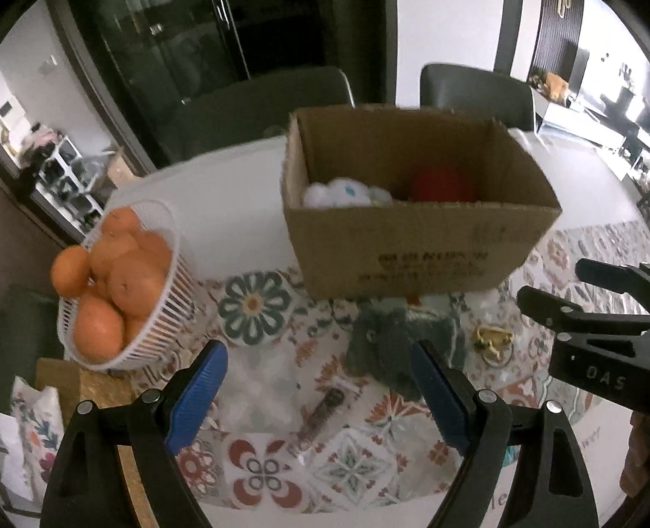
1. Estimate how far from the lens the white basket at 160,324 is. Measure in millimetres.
Looks like 248 millimetres.
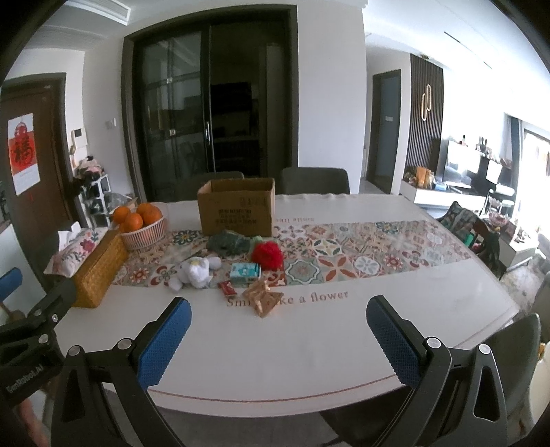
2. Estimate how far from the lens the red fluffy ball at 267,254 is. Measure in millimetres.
Looks like 522 millimetres.
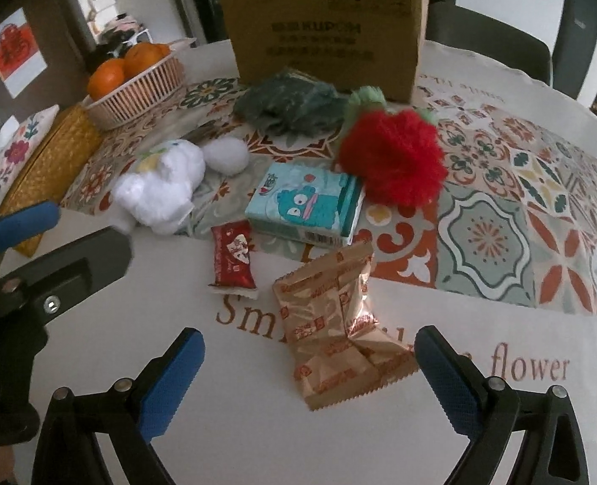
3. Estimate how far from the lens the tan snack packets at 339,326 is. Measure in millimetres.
Looks like 122 millimetres.
